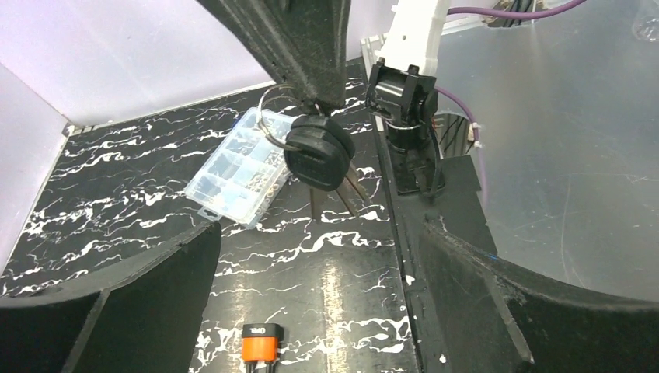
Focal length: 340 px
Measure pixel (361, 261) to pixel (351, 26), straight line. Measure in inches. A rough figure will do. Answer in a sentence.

The distance of pixel (361, 261) from pixel (351, 26) is about 19 in.

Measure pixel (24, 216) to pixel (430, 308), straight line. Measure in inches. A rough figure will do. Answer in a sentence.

The distance of pixel (24, 216) from pixel (430, 308) is about 31 in.

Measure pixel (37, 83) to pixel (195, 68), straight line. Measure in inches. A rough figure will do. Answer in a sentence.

The distance of pixel (37, 83) from pixel (195, 68) is about 14 in.

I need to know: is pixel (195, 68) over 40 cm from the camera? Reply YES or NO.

YES

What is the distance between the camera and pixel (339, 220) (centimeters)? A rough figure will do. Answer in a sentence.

The distance from the camera to pixel (339, 220) is 50 cm.

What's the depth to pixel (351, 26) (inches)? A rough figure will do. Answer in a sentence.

The range from the camera to pixel (351, 26) is 27 in.

